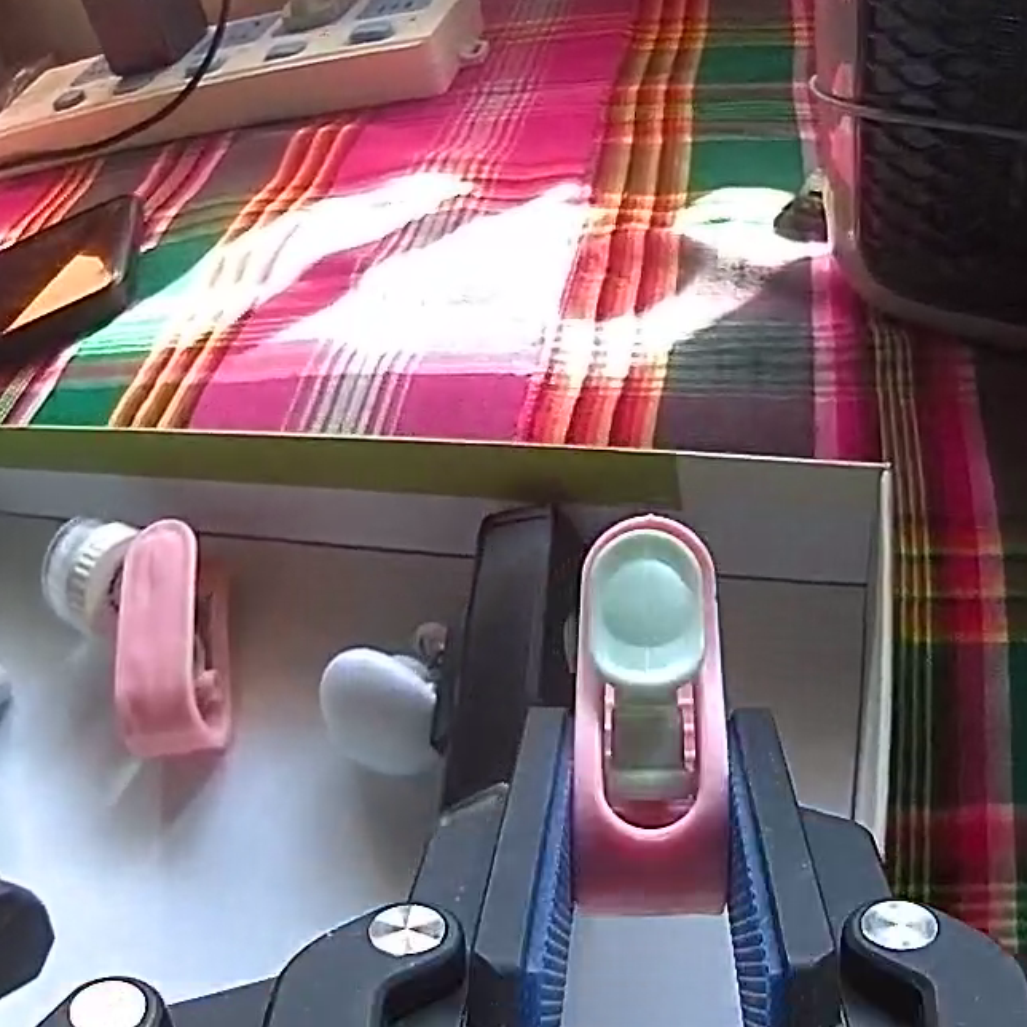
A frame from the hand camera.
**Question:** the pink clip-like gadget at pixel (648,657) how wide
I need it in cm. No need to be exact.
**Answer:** About 2cm, judging by the image.

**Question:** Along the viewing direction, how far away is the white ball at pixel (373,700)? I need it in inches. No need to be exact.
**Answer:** It's 6in away.

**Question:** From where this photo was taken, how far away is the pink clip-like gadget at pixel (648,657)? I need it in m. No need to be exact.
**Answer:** Around 0.12m.

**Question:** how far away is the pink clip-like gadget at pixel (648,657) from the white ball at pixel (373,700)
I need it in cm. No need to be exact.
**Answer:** roughly 7cm

